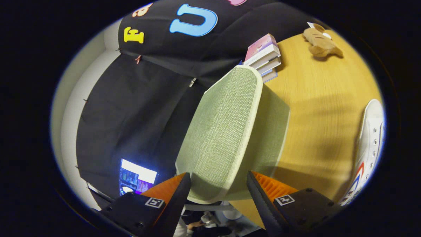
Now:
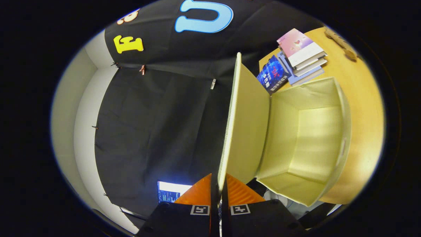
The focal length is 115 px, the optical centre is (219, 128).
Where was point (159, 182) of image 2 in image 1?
[123, 160]
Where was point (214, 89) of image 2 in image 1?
[192, 87]
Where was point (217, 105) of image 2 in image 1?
[190, 101]
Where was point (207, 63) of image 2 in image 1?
[192, 62]
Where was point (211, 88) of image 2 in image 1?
[190, 85]
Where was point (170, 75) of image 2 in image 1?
[159, 68]
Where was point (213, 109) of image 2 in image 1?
[186, 104]
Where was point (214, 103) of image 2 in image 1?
[188, 99]
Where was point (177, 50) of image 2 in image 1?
[169, 46]
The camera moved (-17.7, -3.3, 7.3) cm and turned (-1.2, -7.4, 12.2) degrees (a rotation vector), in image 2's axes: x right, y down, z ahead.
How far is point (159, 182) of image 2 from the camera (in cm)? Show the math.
Match in image 1: (123, 160)
Lens distortion: too large to triangulate
Depth by eye ≈ 68.7 cm
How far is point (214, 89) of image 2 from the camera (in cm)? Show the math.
Match in image 1: (192, 87)
Lens distortion: too large to triangulate
Depth by eye ≈ 100.2 cm
